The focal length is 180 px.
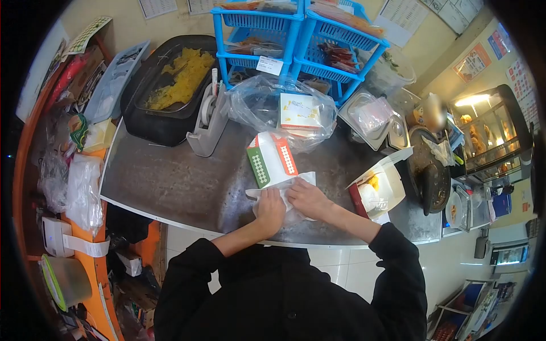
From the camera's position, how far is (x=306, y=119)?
0.440m

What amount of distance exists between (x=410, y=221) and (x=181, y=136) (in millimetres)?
893

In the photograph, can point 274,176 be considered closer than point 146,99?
Yes

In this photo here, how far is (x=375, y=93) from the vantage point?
50.9 centimetres

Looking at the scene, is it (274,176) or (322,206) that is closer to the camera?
(322,206)

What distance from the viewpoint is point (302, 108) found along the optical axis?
45.0cm

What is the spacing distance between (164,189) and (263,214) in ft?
1.071

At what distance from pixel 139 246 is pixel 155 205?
106.0cm

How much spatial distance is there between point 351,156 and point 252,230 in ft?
1.344

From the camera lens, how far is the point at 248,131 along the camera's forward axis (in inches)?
20.54

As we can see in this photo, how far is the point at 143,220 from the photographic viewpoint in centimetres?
101.0

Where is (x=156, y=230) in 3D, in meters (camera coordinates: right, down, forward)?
(-0.898, 0.424, 1.019)

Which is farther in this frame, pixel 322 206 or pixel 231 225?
pixel 231 225

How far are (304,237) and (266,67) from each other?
1.537ft

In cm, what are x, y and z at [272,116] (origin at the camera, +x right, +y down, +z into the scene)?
(-1.8, -17.7, 53.1)

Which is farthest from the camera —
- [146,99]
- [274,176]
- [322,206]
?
[146,99]

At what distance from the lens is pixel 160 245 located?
100.2 cm

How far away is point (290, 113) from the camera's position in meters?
0.441

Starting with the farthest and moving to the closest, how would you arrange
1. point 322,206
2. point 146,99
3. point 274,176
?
point 146,99
point 274,176
point 322,206

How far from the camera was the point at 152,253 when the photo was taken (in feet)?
3.200

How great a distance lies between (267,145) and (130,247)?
5.080ft

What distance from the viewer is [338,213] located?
1.148 feet

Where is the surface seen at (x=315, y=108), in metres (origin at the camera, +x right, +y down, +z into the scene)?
(0.103, -0.178, 0.457)
